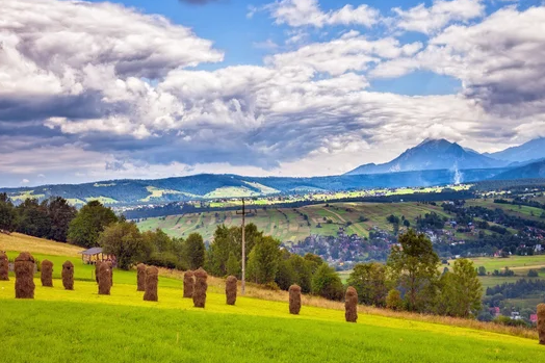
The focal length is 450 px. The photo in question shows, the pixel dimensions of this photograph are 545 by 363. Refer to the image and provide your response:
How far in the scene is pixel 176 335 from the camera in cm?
1799

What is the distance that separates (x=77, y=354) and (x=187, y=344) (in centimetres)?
378

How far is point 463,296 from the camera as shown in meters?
68.1

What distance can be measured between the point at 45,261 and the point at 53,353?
25763 mm

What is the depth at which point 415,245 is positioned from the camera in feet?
223

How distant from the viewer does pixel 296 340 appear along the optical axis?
18.8 m

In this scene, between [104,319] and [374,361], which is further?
[104,319]

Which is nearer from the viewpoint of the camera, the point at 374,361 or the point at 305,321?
the point at 374,361

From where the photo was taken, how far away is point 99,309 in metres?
22.0

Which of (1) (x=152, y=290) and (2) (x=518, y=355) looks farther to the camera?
(1) (x=152, y=290)

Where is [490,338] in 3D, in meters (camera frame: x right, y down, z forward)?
(13.83, 9.98, 28.41)

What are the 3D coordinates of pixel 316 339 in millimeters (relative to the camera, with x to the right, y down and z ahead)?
(1901, 6774, 19407)

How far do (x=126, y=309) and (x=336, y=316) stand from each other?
18174 millimetres

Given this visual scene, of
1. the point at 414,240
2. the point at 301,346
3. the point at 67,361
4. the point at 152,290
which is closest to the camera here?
the point at 67,361

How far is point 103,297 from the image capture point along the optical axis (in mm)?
31359

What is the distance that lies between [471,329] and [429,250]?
107ft

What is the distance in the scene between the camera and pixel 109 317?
20132mm

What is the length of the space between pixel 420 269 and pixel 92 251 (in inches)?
2189

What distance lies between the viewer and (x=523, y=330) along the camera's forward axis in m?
36.2

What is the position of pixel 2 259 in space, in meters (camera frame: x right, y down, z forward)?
(-24.67, 7.15, 42.38)

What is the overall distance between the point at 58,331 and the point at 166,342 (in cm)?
415

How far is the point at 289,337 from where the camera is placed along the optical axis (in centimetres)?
1921

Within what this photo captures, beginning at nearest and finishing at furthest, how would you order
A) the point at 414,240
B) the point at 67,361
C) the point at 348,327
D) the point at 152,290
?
1. the point at 67,361
2. the point at 348,327
3. the point at 152,290
4. the point at 414,240
